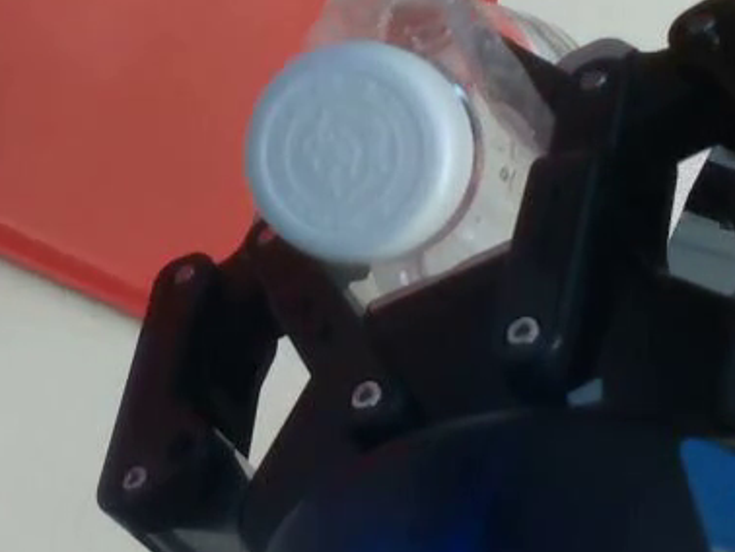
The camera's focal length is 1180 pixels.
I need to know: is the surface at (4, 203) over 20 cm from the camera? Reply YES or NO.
YES

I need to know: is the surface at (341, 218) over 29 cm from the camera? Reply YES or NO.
NO

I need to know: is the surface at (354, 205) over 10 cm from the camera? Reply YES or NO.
YES

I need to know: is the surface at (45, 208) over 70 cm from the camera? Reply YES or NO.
NO

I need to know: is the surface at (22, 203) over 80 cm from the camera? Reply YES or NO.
NO

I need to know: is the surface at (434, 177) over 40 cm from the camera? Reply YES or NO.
NO

